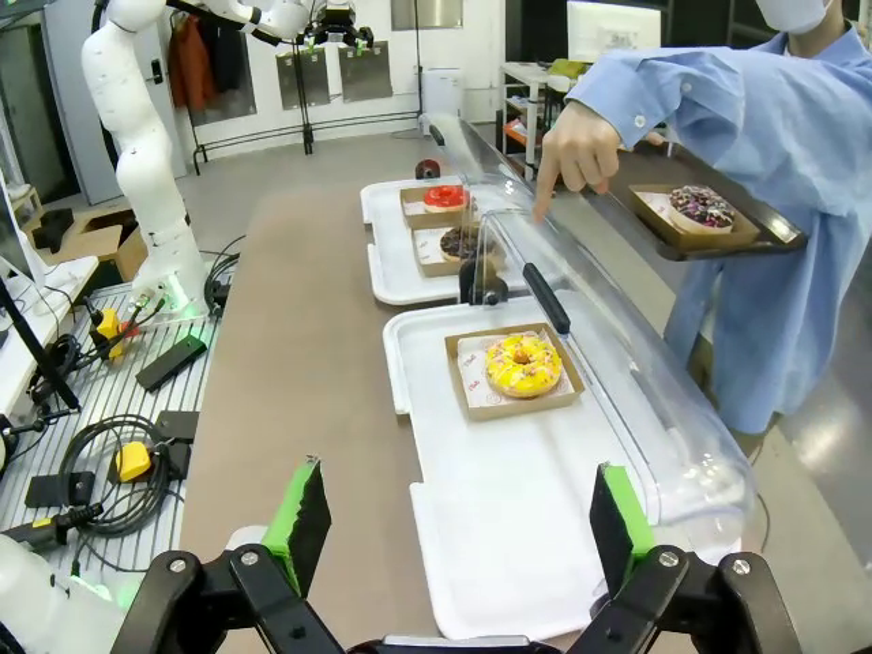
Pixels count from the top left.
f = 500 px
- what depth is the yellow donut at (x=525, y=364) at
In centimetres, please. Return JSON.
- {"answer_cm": 60.4}
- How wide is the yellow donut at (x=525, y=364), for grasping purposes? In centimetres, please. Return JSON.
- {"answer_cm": 9.0}
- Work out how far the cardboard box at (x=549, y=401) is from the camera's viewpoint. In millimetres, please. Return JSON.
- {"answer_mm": 566}
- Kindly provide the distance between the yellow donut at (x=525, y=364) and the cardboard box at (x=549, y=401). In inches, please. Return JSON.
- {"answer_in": 2.4}
